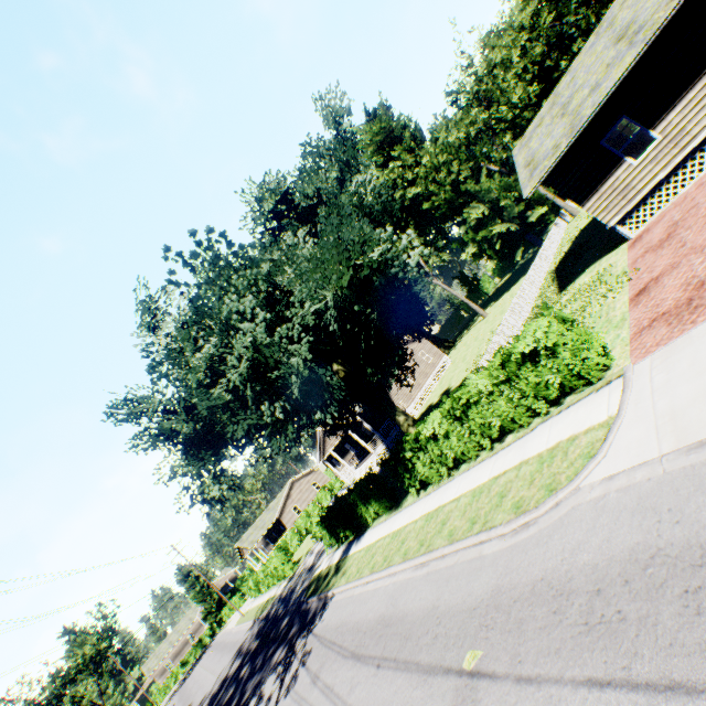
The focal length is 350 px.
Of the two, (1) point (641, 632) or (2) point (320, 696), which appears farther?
(2) point (320, 696)

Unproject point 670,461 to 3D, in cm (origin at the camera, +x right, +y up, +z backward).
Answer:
(478, -164, -532)

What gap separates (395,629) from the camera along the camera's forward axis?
8.98 meters

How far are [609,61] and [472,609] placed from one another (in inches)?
716

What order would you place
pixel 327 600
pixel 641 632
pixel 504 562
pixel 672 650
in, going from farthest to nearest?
pixel 327 600
pixel 504 562
pixel 641 632
pixel 672 650

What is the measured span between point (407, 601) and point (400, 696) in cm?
257

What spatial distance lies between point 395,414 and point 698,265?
35.9 feet

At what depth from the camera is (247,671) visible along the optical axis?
65.7ft

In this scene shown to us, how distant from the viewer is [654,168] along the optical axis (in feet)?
43.4

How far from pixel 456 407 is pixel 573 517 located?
5.59 m

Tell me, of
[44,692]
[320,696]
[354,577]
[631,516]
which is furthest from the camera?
[44,692]

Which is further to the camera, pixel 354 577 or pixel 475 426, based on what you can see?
pixel 354 577

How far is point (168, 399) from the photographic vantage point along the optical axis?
14.9m

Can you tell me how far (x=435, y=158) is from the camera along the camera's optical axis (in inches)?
1531

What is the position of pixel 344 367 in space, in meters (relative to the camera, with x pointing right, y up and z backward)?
(-0.32, -0.57, -13.62)

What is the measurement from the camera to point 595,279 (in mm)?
15109

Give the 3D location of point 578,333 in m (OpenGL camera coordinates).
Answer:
(5.69, 0.49, -8.91)

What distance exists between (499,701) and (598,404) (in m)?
5.91

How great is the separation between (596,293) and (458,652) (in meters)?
12.9

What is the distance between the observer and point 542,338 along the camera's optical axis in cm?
886

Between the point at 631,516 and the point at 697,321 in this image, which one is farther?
the point at 697,321

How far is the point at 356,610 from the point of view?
12.2 meters

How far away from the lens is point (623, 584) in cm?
461
